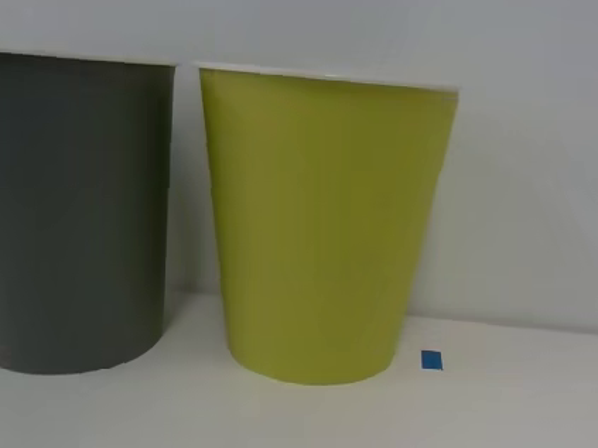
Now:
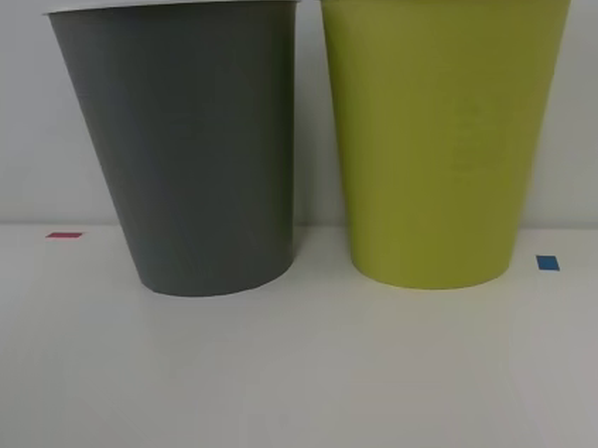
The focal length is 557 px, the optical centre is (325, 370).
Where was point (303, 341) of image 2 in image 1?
[153, 444]
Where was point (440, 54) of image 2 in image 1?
[322, 147]
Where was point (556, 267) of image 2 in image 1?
[440, 367]
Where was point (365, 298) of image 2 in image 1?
[235, 391]
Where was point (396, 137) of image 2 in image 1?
[275, 225]
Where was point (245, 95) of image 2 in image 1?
[106, 161]
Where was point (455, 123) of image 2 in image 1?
[338, 218]
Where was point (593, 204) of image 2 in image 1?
[481, 299]
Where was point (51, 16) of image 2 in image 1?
out of view
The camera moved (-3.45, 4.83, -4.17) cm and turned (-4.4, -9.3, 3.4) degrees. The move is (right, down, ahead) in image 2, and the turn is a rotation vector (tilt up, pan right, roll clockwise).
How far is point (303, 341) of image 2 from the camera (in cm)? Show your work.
In image 1: (153, 444)
Lens distortion: small
Without the rotation = (153, 444) rotated by (4.4, 9.3, -3.4) degrees = (252, 406)
Parallax in y = 406 - 341 = 65 px
Pixels from centre = 406 - 370 = 36 px
Depth = (focal length * move down - pixels from centre * move ahead) / parallax = (557 * 4.83 - 36 * (-4.17)) / 65 = (2690.31 - (-150.12)) / 65 = 2840.43 / 65 = 43.7 cm
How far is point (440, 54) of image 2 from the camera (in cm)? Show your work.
In image 1: (322, 147)
Lens distortion: small
Without the rotation = (322, 147) rotated by (4.4, 9.3, -3.4) degrees = (399, 91)
Parallax in x = 399 - 440 = -41 px
Pixels from centre = 399 - 325 = 74 px
Depth = (focal length * move right - pixels from centre * move ahead) / parallax = (557 * (-3.45) - 74 * (-4.17)) / (-41) = (-1921.65 - (-308.58)) / (-41) = -1613.07 / (-41) = 39.3 cm
